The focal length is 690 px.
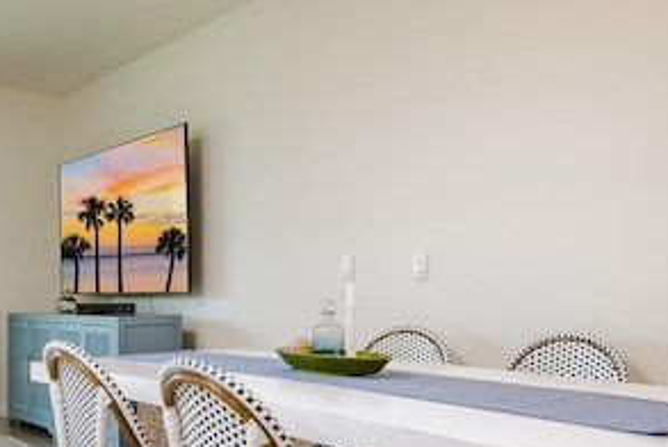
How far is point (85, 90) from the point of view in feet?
19.0

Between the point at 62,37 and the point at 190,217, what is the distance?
1.55 m

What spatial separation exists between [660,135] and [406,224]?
3.71ft

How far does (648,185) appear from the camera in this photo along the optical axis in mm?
2507

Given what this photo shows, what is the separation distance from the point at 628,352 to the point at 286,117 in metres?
2.19

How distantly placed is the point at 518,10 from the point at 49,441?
3932mm

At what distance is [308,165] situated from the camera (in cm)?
376

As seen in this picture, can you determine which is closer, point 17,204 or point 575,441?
point 575,441

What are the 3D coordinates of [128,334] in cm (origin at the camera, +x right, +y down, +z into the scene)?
(-130, 70, 421)

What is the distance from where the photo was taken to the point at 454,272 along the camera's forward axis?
3.04 metres

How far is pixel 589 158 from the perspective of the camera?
8.73ft

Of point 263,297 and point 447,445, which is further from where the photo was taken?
point 263,297

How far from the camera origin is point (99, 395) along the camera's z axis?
72.7 inches

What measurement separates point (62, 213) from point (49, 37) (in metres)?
1.44

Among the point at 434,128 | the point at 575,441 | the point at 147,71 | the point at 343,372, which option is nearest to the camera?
the point at 575,441

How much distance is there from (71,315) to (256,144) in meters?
1.82

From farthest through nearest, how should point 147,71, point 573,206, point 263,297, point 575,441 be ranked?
point 147,71 → point 263,297 → point 573,206 → point 575,441

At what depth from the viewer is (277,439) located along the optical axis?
1.35m

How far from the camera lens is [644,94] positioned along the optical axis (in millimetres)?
2545

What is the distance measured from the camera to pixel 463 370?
2.38 meters

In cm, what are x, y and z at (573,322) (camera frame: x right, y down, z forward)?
(89, 38, 265)

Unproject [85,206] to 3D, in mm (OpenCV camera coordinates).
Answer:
(-1903, -123, 5150)
